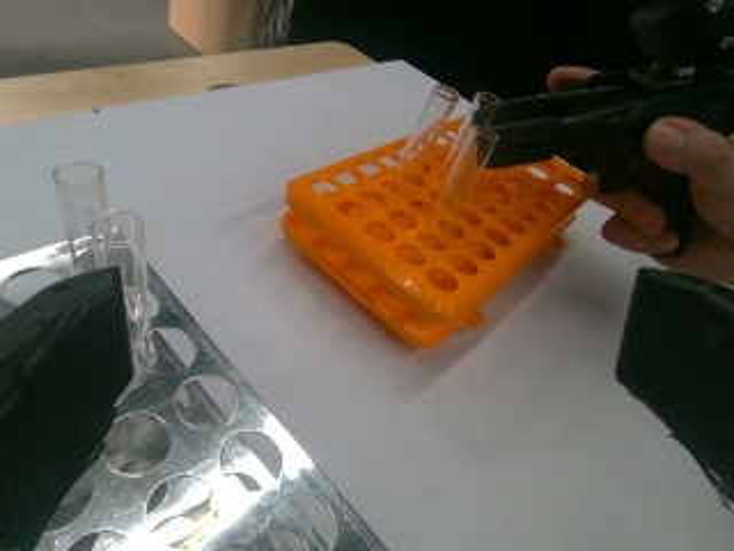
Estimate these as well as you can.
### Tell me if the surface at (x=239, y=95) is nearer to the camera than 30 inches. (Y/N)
Y

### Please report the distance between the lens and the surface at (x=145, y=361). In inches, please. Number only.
6.0

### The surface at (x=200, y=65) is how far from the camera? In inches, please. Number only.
20.2

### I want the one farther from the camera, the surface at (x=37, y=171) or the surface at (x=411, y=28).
surface at (x=411, y=28)

